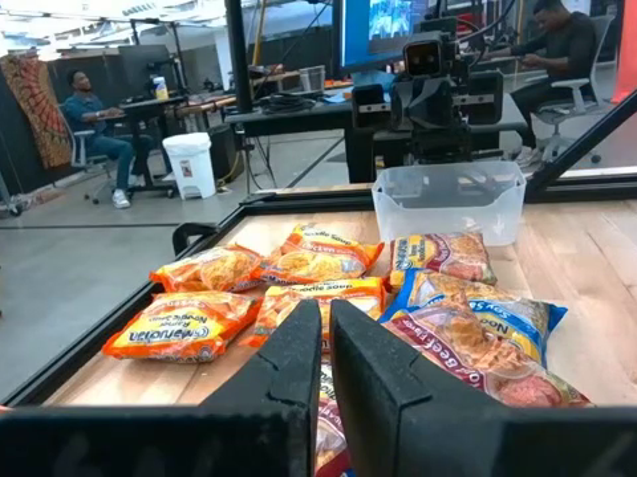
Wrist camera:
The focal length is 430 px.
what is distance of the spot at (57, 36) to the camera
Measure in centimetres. Estimated at 500.2 centimetres.
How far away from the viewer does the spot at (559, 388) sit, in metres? Approximately 0.292 metres.
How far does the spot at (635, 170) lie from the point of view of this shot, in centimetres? 76.0 centimetres, roughly.
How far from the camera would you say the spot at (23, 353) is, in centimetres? Around 197.2 centimetres.
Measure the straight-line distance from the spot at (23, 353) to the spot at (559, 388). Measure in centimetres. I get 236.6 centimetres.
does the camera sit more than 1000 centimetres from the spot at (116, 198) no
